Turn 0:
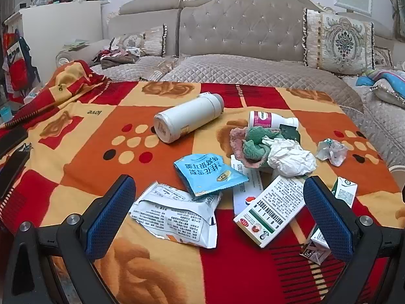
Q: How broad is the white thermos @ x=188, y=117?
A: 6.1 centimetres
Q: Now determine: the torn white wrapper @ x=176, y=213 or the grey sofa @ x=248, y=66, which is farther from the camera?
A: The grey sofa
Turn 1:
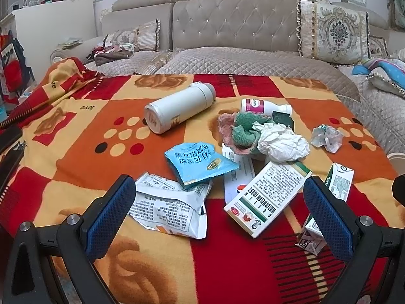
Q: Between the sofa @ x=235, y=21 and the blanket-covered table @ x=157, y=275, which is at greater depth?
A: The sofa
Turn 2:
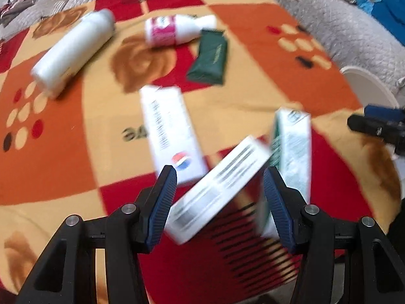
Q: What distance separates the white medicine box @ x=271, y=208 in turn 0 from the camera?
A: 21.5 centimetres
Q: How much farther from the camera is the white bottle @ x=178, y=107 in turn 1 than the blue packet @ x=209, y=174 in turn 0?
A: 10.3 centimetres
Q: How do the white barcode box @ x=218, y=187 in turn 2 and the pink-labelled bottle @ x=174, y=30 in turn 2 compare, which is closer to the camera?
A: The white barcode box
